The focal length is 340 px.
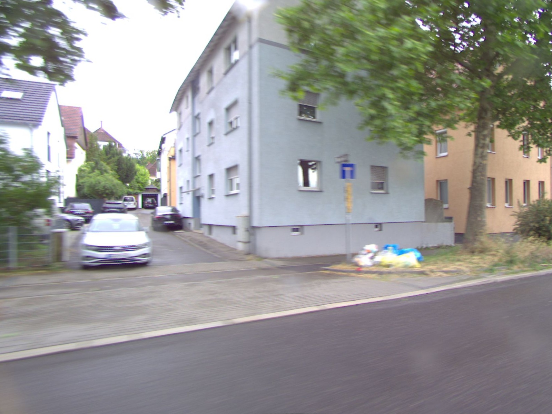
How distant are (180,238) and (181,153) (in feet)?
26.8

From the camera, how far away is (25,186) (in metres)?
11.1

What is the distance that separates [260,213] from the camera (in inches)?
478

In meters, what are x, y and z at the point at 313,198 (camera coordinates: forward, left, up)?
(13.21, -1.49, 0.32)

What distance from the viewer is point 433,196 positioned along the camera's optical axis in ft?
66.8

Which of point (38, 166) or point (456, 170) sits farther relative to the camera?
point (456, 170)

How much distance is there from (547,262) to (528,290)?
3911mm

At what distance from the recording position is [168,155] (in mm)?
33894

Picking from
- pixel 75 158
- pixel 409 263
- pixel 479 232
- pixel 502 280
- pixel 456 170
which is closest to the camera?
pixel 502 280

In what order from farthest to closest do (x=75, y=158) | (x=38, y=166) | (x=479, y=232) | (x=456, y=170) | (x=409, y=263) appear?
(x=75, y=158) → (x=456, y=170) → (x=38, y=166) → (x=479, y=232) → (x=409, y=263)

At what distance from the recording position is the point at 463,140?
18519 mm

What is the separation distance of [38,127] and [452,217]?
27.1 meters

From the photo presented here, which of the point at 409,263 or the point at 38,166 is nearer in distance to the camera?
the point at 409,263

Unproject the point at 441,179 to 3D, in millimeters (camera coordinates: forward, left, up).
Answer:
(20236, -10149, 1588)

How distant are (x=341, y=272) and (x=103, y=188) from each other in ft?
105

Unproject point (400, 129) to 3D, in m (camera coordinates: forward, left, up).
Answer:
(6.16, -2.30, 1.39)

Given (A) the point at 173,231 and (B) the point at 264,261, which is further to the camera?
(A) the point at 173,231

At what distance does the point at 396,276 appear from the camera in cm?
757

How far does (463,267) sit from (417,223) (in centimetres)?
868

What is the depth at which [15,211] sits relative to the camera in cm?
1018

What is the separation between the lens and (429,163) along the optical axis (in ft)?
67.5

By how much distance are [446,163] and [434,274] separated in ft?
46.5

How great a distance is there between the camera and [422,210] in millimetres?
16370
